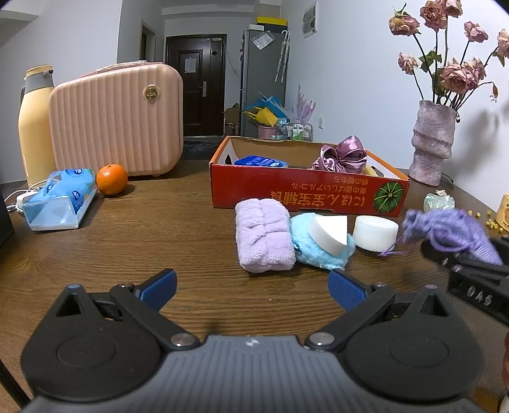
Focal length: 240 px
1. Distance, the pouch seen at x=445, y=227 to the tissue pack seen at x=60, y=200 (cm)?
I get 44.8 cm.
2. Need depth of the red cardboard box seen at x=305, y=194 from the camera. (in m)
Around 0.347 m.
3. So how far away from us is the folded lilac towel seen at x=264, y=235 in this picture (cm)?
The folded lilac towel seen at x=264, y=235 sits about 23.1 cm away.
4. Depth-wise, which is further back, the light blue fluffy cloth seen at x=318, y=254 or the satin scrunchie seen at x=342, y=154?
That's the satin scrunchie.
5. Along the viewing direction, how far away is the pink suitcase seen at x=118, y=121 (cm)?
38.5 cm.
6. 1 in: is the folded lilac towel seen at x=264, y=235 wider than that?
Yes
